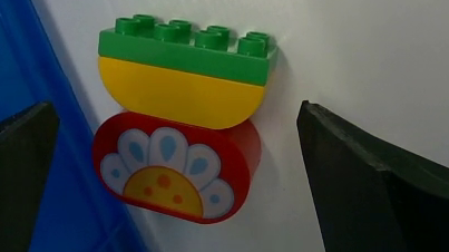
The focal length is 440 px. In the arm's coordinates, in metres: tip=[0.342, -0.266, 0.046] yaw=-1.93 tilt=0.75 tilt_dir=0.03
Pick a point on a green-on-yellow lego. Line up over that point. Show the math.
Green-on-yellow lego: pixel (184, 71)
Going straight down, the gripper lands at: (185, 108)
Gap right in the image ≈ 0.000 m
Gap up in the image ≈ 0.013 m
Image right, in the arm's axes = (cos(yaw), sin(yaw)) = (cos(-1.93), sin(-1.93)) = (-0.352, -0.936)
Image up, in the arm's axes = (-sin(yaw), cos(yaw)) = (0.936, -0.352)
Move = gap right × image right + gap up × image up = 0.000 × (-0.352, -0.936) + 0.013 × (0.936, -0.352) = (0.012, -0.005) m
Target = tip + move = (0.342, -0.266) + (0.012, -0.005) = (0.354, -0.271) m
Distance to move = √(0.012² + (-0.005)²) = 0.013 m
Lined up before the move (within 0.02 m)? 0.013 < 0.02, so yes
